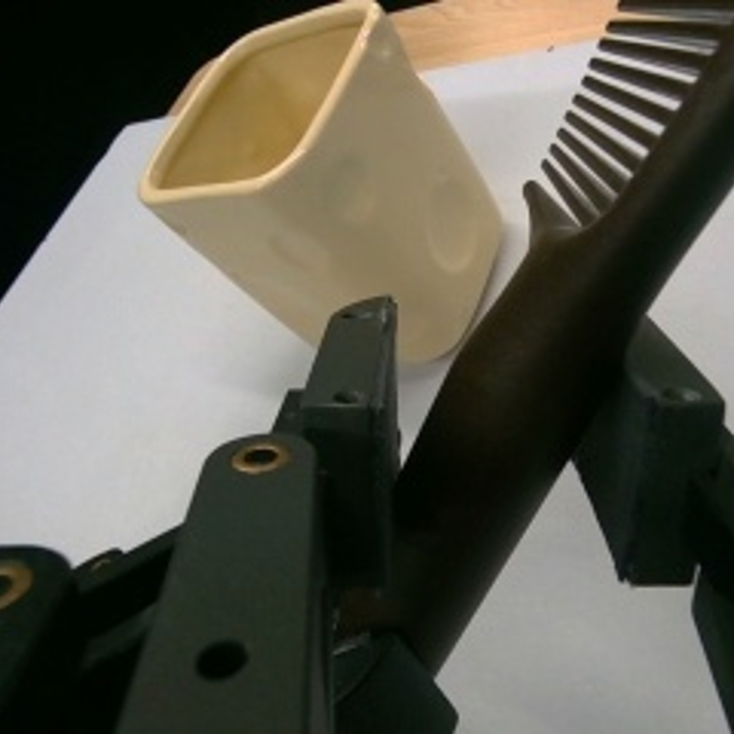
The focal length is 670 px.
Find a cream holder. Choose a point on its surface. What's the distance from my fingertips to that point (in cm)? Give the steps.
Where the fingertips would meet: at (488, 405), depth ≈ 11.2 cm
Cream holder: at (313, 181), depth ≈ 19.2 cm
Ahead = object depth − fingertip depth = 19.2 − 11.2 = 8.0 cm
Right of the fingertips ≈ -4.4 cm
Down from the fingertips ≈ -6.0 cm
Straight-line distance = √(ahead² + right² + down²) = √(8.0² + (-4.4)² + (-6.0)²) = 10.9 cm
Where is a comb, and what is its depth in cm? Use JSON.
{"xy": [701, 68], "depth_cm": 7.7}
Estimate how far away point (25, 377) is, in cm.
42.5
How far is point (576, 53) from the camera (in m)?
0.33
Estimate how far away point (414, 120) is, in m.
0.22
